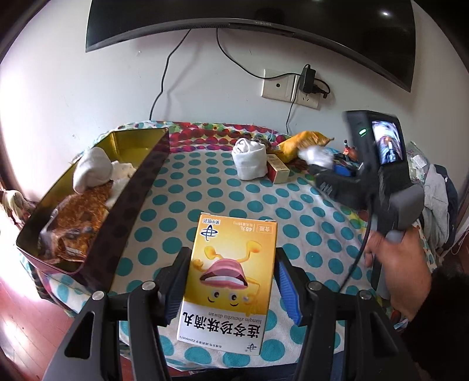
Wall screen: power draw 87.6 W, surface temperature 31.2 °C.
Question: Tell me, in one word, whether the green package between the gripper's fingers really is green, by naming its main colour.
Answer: Orange

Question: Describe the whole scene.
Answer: A gripper with black fingers holds an orange package with a cartoon mouth on it in front of a table with a spotted cloth. An open container of assorted items sits on the left, and more items lie towards the back of the table. A person's hand holds a dark handheld device on the right, and a large dark screen hangs on the wall behind.

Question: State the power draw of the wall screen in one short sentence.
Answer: The wall screen's power draw is 87.6 W.

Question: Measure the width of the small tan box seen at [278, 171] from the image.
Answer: About 4.0cm.

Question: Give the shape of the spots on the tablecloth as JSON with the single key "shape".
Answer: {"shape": "round"}

